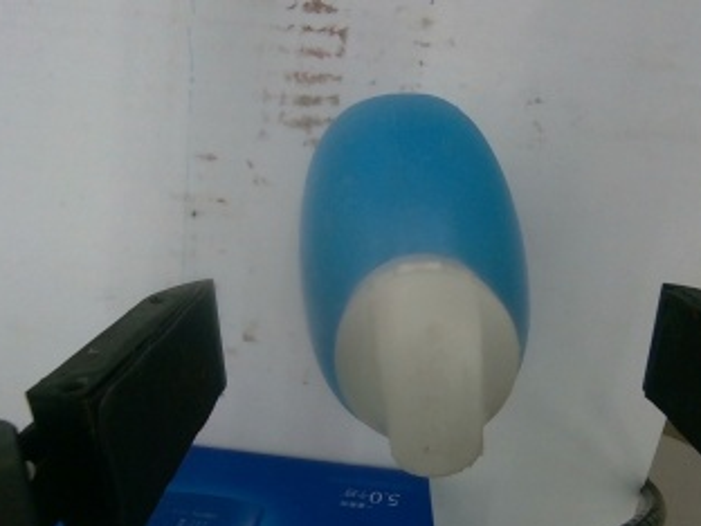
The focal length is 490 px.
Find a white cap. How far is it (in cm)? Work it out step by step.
Pixel: (428, 342)
Edges: (357, 289), (487, 420)
Apparent size = sqrt((487 - 357)^2 + (420 - 289)^2) = 185 px
Physical size: about 3.2 cm
Depth = focal length * physical size / apparent size = 490 * 3.2 / 185 = 8.5 cm
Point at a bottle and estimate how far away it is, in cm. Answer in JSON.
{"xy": [412, 241], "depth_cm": 9.3}
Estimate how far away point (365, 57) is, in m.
0.249
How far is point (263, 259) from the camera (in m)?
0.270
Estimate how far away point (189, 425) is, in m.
0.084
